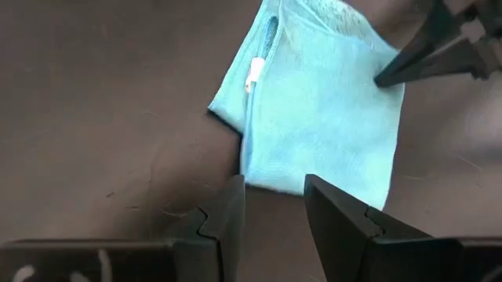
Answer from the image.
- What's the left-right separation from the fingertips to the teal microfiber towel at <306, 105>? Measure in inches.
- right 1.3 in
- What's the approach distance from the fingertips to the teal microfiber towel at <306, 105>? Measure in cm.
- 11.1 cm
